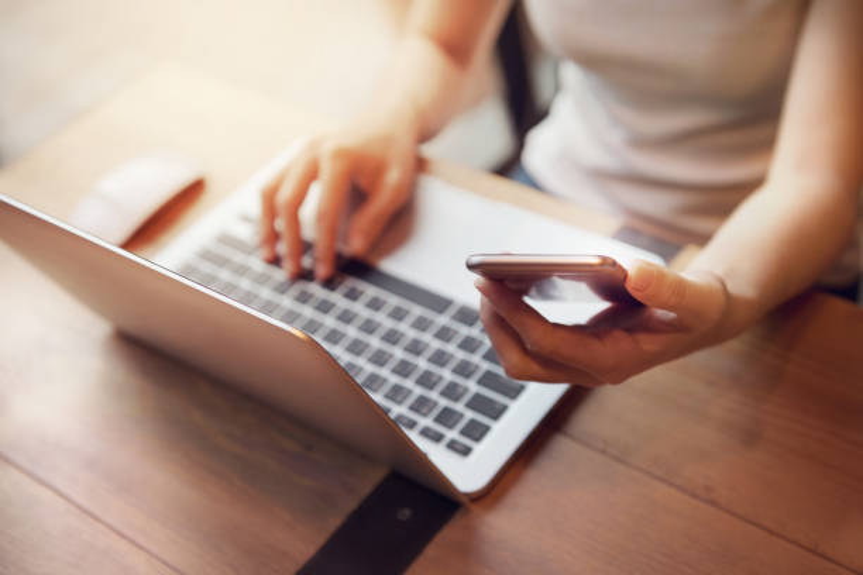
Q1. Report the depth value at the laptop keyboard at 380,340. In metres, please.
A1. 0.809

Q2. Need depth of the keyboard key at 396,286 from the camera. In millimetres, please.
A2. 851

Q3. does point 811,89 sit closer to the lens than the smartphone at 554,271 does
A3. No

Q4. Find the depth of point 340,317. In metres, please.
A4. 0.831

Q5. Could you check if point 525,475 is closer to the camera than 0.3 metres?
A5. No

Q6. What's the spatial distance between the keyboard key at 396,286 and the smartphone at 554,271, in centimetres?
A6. 24.4

